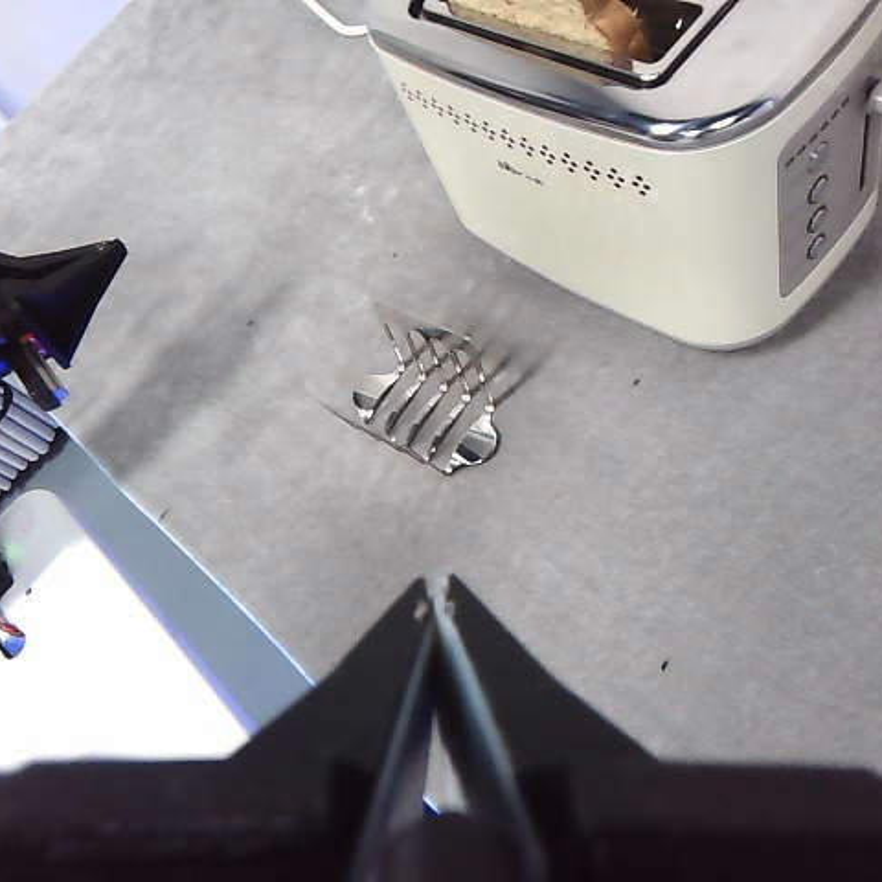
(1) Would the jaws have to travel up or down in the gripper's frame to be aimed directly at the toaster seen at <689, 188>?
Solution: up
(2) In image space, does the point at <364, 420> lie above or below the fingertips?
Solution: above
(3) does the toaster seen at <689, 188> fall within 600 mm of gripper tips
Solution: yes
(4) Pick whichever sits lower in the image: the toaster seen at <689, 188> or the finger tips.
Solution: the finger tips
